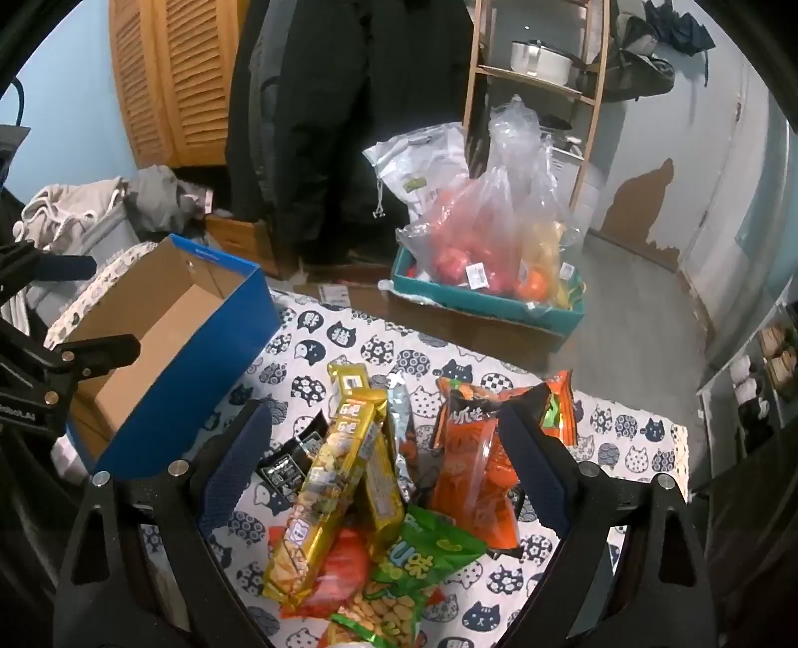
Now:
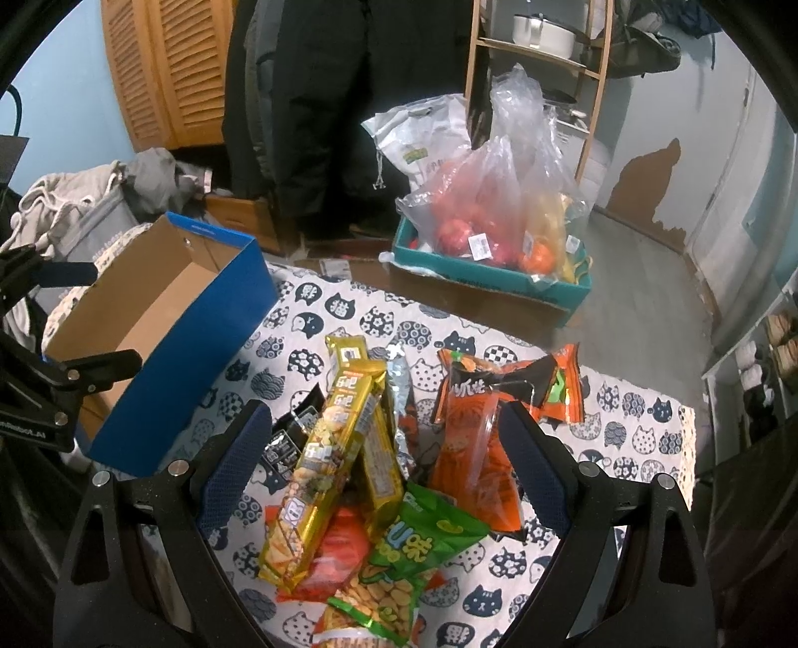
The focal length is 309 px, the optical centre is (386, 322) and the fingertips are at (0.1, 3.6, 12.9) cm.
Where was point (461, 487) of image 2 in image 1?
[459, 508]
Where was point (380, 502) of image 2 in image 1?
[381, 523]
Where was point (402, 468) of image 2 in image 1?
[402, 491]
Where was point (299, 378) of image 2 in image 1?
[301, 403]
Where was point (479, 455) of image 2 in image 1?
[476, 479]
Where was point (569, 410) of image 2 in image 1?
[563, 434]
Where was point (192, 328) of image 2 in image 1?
[196, 353]
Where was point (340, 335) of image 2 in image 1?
[341, 363]
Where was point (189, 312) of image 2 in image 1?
[194, 338]
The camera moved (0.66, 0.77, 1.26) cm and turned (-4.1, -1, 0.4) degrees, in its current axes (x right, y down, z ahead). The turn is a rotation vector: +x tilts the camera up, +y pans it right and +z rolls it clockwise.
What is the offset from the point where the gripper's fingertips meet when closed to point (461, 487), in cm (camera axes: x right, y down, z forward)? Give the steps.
In image 1: (459, 508)
Lens distortion: too large to triangulate
Depth ≈ 20.1 cm
Right of the camera ≈ 5.6 cm
Down from the camera ≈ 12.3 cm
From the fingertips = (right, down, depth) - fingertips = (5.6, 12.3, 20.1) - (0.1, 3.6, 12.9) = (5.5, 8.7, 7.2) cm
Between the fingers? no
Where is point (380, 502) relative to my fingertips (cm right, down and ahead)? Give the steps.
In image 1: (381, 523)
Lens distortion: too large to triangulate
Depth ≈ 22.7 cm
Right of the camera ≈ -0.5 cm
Down from the camera ≈ 15.1 cm
From the fingertips = (right, down, depth) - fingertips = (-0.5, 15.1, 22.7) - (0.1, 3.6, 12.9) = (-0.6, 11.5, 9.8) cm
Between the fingers? no
